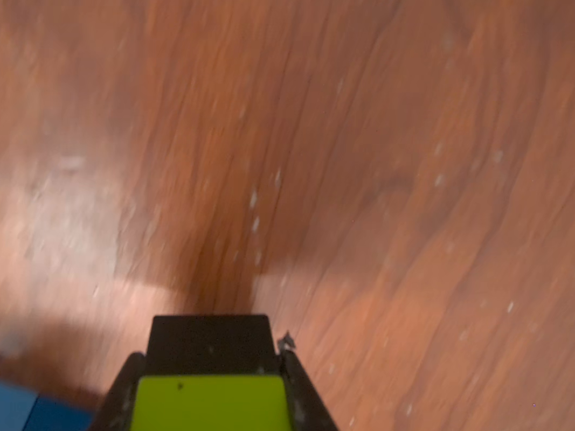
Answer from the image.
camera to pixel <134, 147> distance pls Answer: Roughly 9.3 centimetres.
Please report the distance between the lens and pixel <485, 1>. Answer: About 9.8 centimetres.
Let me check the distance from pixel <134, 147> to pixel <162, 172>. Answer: Roughly 1.0 centimetres.
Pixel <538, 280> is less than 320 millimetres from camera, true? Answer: Yes.
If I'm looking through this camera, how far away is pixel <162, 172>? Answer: Approximately 9.8 centimetres.
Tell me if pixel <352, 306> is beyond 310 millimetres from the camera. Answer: No.
